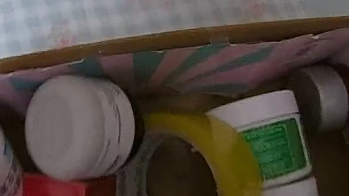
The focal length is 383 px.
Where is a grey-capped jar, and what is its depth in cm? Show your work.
Pixel: (75, 129)
Endpoints: (25, 128), (136, 128)
Apparent span = 136 - 25 = 111 px
Real span ~ 6.0 cm
Depth = focal length * real span / apparent span = 383 * 6.0 / 111 = 20.7 cm
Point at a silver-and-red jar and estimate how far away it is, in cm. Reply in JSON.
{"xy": [325, 103], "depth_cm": 24.1}
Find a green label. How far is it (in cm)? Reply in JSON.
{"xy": [273, 150], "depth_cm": 21.7}
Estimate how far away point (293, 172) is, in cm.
21.6
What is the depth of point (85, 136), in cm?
18.8
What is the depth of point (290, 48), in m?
0.219
